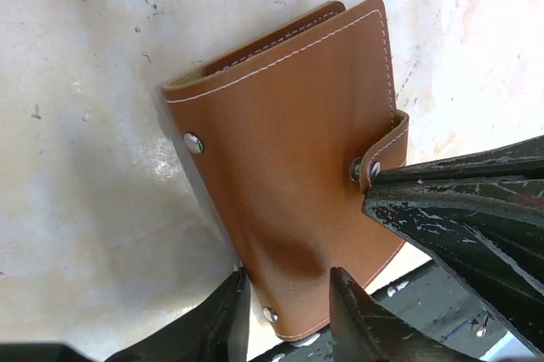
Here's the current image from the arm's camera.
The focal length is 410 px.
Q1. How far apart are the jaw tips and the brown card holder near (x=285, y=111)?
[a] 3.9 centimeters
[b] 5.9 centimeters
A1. b

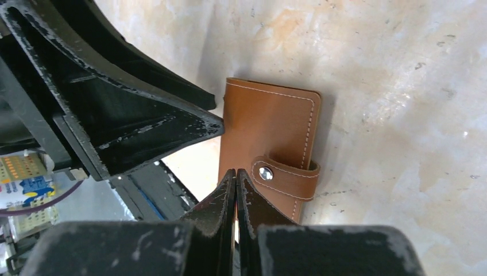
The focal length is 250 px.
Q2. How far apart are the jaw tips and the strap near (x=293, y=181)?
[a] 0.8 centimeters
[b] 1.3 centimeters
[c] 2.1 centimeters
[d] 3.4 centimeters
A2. d

